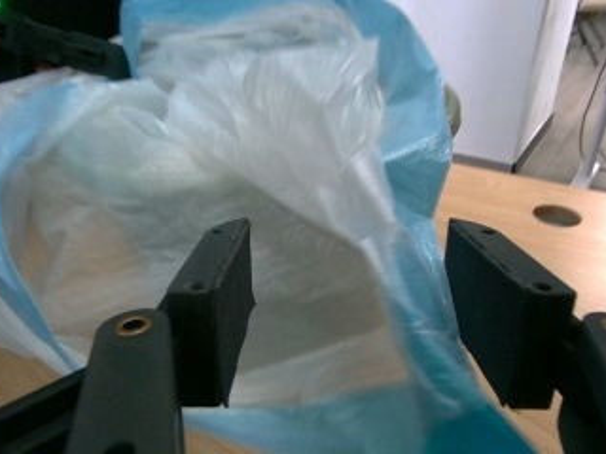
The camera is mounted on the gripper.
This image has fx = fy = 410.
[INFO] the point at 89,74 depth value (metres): 0.278
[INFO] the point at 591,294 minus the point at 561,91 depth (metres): -2.448
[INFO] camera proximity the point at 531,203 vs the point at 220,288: point at 220,288
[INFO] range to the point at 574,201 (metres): 0.487
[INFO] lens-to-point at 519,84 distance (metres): 1.648
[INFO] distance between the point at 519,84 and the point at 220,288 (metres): 1.908
